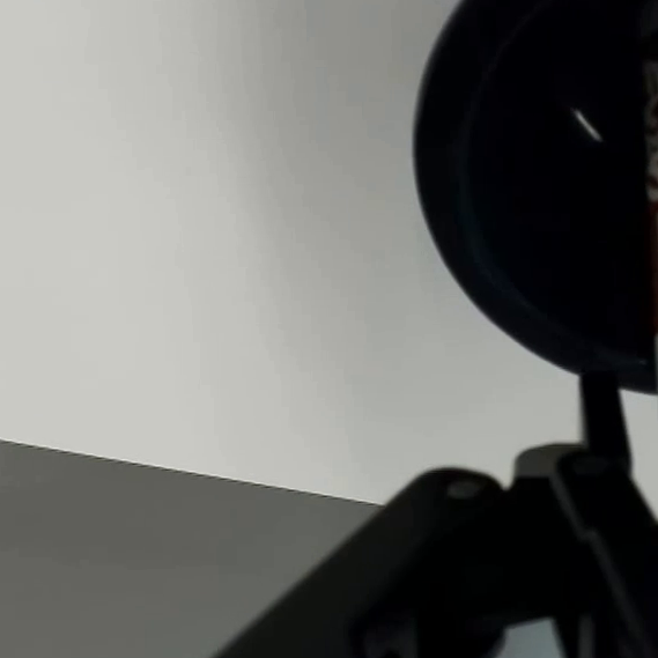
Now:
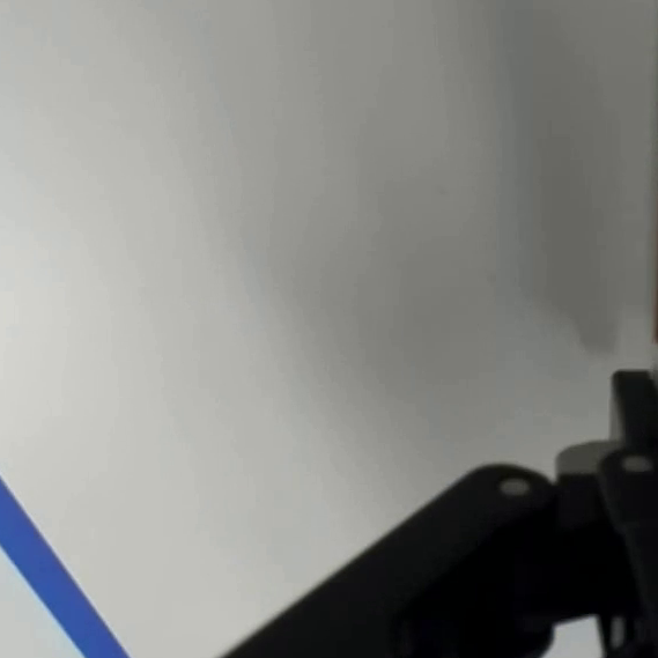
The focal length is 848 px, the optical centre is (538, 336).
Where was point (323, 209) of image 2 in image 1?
out of view
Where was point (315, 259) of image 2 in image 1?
out of view
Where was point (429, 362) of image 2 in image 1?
out of view
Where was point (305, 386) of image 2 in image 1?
out of view
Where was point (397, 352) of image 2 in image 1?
out of view
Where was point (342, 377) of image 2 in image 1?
out of view
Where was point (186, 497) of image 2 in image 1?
out of view
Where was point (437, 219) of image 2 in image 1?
out of view
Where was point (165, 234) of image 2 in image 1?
out of view
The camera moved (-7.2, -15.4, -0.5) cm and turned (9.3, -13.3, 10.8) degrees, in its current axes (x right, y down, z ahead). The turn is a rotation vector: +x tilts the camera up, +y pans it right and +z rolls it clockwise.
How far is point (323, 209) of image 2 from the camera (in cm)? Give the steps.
In image 1: out of view, so can't triangulate
Estimated depth ~ 20.0 cm
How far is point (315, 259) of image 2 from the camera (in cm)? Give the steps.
In image 1: out of view, so can't triangulate
Estimated depth ~ 20.8 cm
